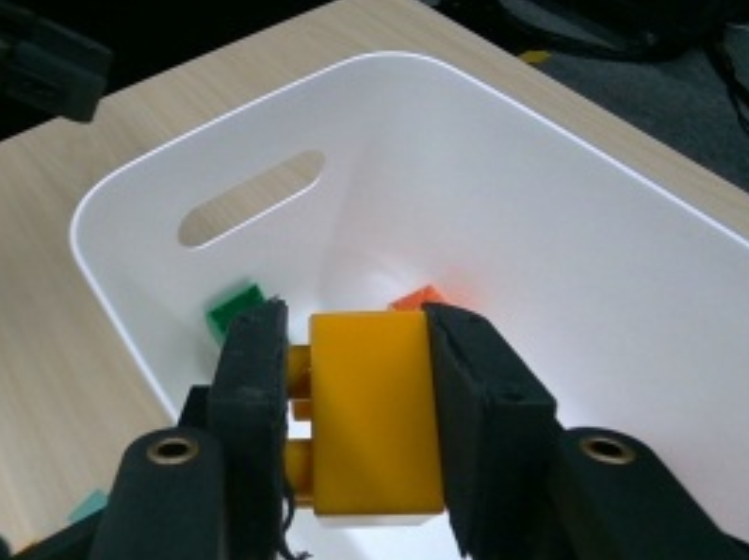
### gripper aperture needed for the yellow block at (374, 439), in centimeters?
1.8 centimeters.

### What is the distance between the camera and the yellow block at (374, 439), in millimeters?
92 millimeters.

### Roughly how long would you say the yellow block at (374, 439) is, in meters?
0.033 meters.

